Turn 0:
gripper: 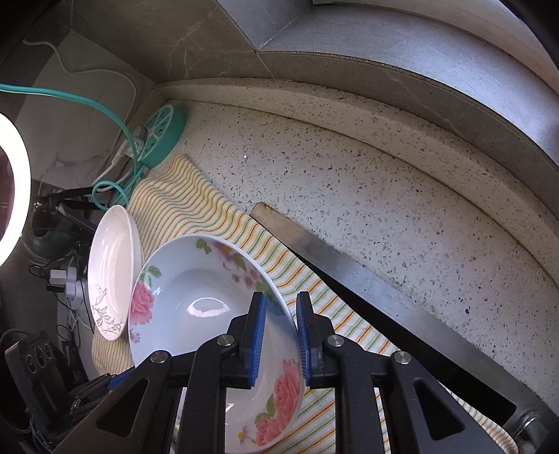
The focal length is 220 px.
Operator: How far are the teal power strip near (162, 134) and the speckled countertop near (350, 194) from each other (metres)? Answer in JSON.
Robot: {"estimate_m": 0.285}
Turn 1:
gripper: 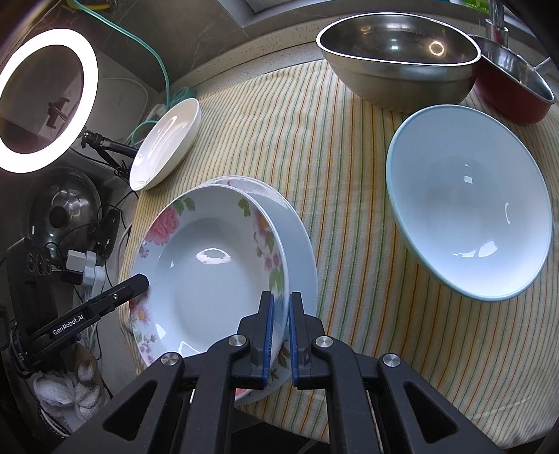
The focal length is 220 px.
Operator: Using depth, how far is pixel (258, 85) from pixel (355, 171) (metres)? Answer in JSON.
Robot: {"estimate_m": 0.222}
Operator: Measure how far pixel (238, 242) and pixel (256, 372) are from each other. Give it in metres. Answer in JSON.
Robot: {"estimate_m": 0.114}
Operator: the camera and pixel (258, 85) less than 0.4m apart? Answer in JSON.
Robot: {"estimate": true}
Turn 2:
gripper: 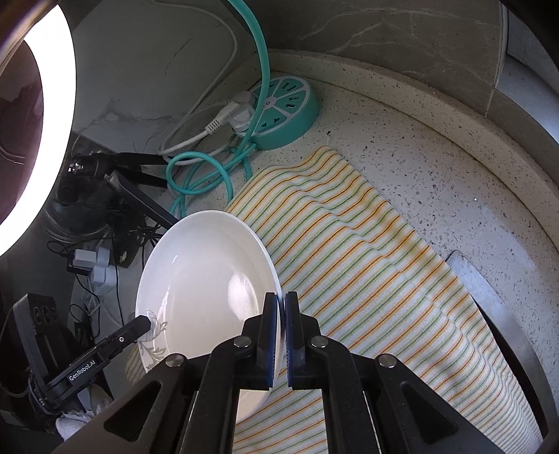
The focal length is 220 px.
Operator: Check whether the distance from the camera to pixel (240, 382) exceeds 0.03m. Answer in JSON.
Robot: {"estimate": true}
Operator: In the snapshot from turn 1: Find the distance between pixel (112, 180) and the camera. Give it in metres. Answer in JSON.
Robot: {"estimate_m": 0.465}
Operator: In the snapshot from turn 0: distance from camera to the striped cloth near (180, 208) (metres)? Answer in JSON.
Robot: {"estimate_m": 0.232}
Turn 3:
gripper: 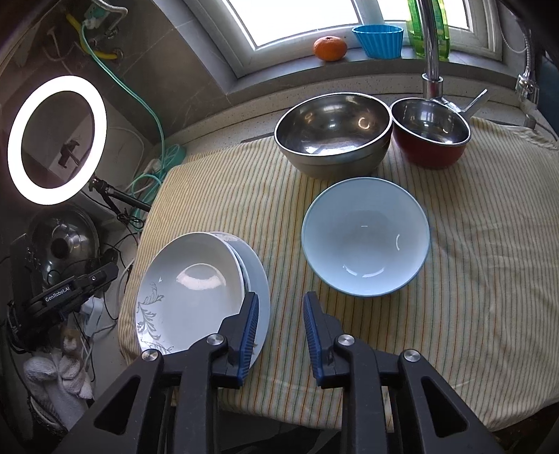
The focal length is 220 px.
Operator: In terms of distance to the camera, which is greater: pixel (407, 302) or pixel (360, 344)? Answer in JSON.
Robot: {"estimate": "pixel (407, 302)"}
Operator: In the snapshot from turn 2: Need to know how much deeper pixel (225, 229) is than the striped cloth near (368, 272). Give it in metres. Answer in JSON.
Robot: {"estimate_m": 0.031}
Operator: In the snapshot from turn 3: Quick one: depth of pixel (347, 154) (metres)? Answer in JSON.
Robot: {"estimate_m": 0.194}
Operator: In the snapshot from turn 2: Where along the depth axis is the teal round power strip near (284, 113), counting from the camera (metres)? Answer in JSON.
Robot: {"estimate_m": 0.232}
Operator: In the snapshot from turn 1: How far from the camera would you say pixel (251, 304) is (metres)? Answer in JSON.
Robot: {"estimate_m": 0.151}
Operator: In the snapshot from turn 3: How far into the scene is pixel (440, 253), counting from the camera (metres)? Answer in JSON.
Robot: {"estimate_m": 0.182}
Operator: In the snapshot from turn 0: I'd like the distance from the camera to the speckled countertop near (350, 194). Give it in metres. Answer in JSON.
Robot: {"estimate_m": 0.175}
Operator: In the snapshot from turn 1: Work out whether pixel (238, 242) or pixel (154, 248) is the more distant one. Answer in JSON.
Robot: {"estimate": "pixel (154, 248)"}
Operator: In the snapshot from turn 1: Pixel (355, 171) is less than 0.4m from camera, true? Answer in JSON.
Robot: {"estimate": true}
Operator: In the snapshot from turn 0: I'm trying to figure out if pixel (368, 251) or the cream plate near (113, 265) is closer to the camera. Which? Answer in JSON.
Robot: {"estimate": "pixel (368, 251)"}
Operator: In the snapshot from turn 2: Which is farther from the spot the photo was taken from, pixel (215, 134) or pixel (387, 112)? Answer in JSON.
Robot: {"estimate": "pixel (215, 134)"}
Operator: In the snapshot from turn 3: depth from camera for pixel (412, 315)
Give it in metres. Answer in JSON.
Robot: {"estimate_m": 0.168}
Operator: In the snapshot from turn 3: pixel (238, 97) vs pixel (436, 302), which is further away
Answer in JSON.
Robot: {"estimate": "pixel (238, 97)"}
